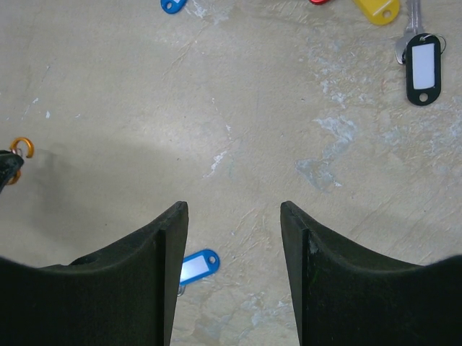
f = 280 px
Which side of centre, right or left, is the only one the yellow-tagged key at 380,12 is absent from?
left

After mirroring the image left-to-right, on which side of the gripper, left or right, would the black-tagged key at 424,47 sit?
left

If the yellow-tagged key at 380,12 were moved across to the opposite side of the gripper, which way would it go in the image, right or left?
left

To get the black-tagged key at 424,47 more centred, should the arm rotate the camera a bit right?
yes

